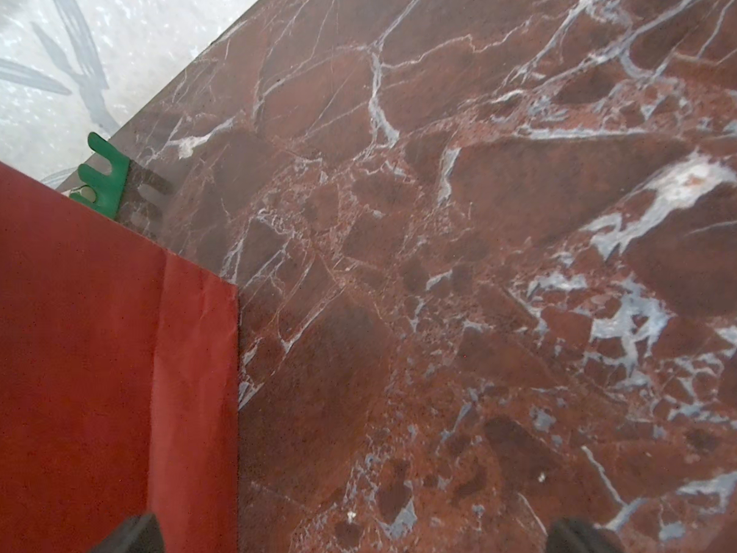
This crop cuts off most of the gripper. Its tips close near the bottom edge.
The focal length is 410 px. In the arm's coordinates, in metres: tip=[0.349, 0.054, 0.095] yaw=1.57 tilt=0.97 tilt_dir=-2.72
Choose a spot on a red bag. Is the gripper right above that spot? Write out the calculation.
Red bag: at (7, 354)
Where the gripper would land: (464, 509)
Error right in the picture ~ -0.123 m
Error up in the picture ~ 0.047 m
Picture right, in the arm's axes = (cos(yaw), sin(yaw)) = (cos(1.57), sin(1.57)) = (0.001, 1.000)
Picture up, in the arm's axes = (-sin(yaw), cos(yaw)) = (-1.000, 0.001)
Move = error right * picture right + error up * picture up = -0.123 * (0.001, 1.000) + 0.047 * (-1.000, 0.001) = (-0.047, -0.123) m
Target = tip + move = (0.349, 0.054) + (-0.047, -0.123) = (0.302, -0.069) m
Distance to move = sqrt((-0.047)**2 + (-0.123)**2) = 0.132 m
Lined up (within 0.02 m)? 0.132 >= 0.02, so no
